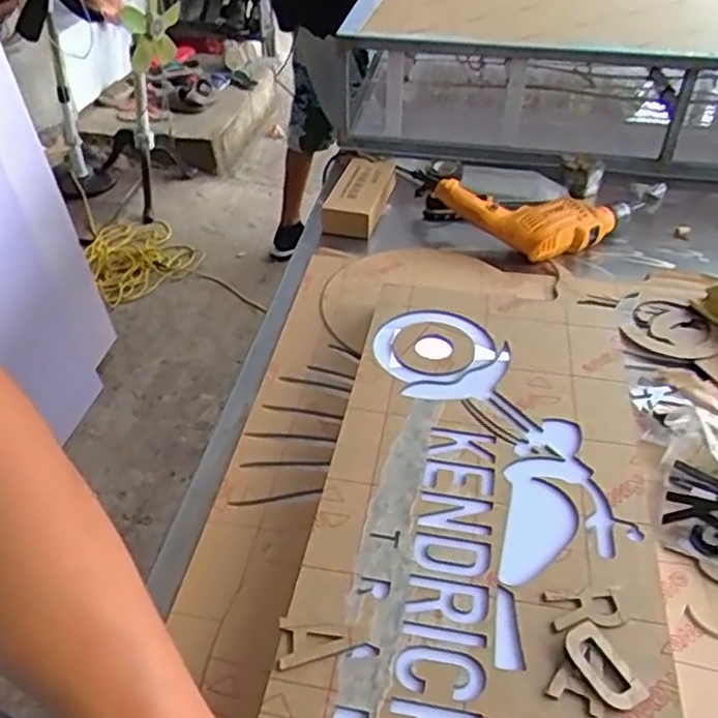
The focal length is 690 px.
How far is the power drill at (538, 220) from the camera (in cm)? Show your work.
Endpoints: (413, 177), (633, 210)
Physical span ≈ 34.8 cm
Span in pixels = √((633 − 413)² + (210 − 177)²) = 222 px
Depth = focal length × physical span ÷ span in pixels = 690 × 34.8 ÷ 222 = 108.2 cm
